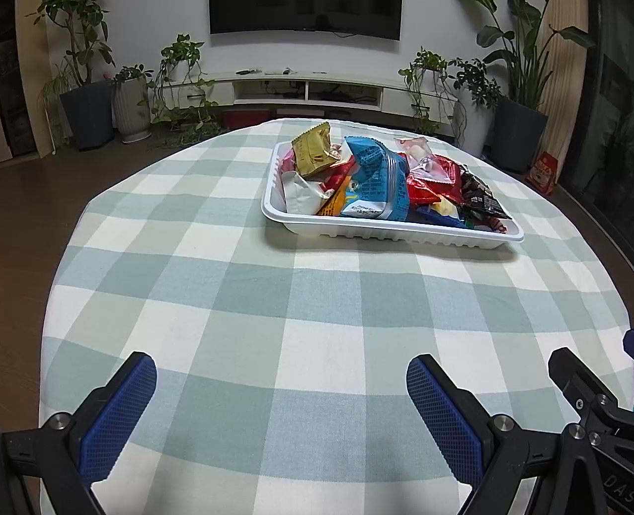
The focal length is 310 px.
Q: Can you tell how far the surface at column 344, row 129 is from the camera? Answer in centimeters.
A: 58.6 cm.
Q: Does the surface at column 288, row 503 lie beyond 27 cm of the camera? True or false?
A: False
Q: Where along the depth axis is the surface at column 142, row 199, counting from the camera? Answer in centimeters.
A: The depth is 34.8 cm.
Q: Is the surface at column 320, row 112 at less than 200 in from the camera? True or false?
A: True
